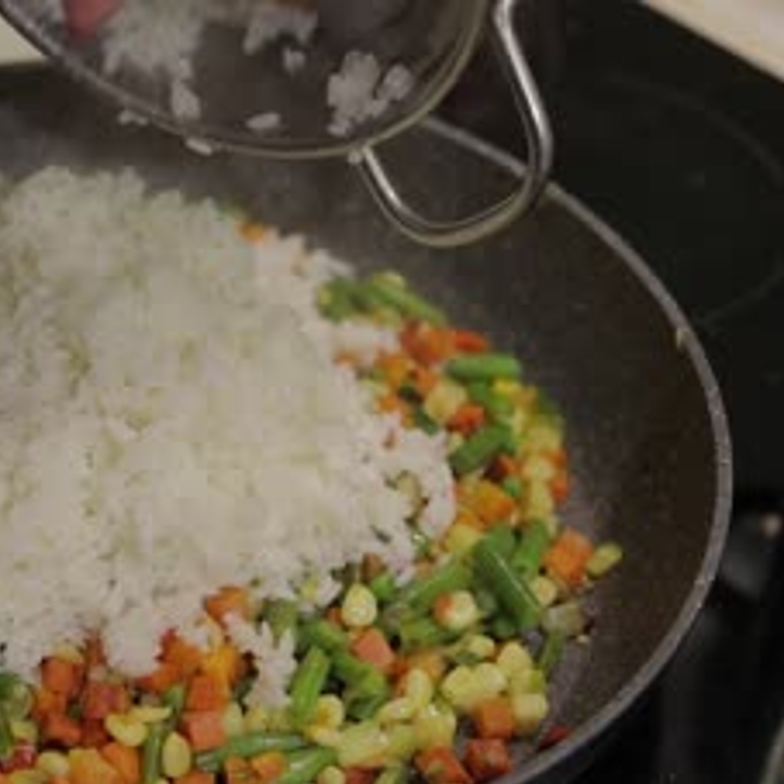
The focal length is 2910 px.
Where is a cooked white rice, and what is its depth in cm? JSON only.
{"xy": [53, 419], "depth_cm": 71.5}
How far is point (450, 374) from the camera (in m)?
0.78
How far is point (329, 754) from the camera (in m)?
0.68
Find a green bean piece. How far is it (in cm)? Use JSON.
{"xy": [246, 747], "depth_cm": 67.5}
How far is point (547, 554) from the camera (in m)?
0.73
